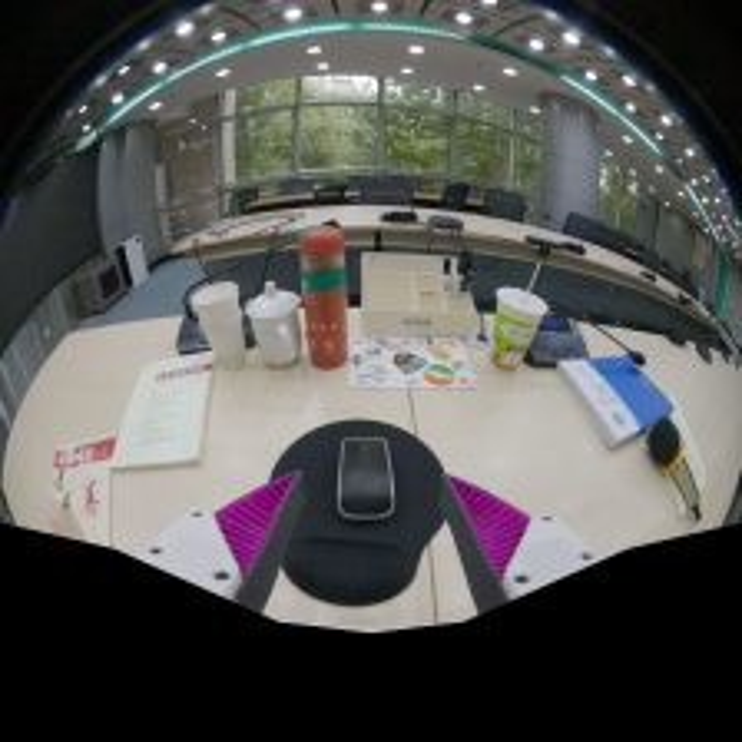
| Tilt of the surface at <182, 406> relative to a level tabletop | 1 degree |
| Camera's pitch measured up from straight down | 50 degrees |
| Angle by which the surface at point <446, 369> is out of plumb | 89 degrees |
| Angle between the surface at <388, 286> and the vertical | 59 degrees |
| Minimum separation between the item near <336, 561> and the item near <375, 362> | 8 centimetres |
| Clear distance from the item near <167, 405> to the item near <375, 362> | 23 centimetres |
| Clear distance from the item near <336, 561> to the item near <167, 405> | 10 centimetres |
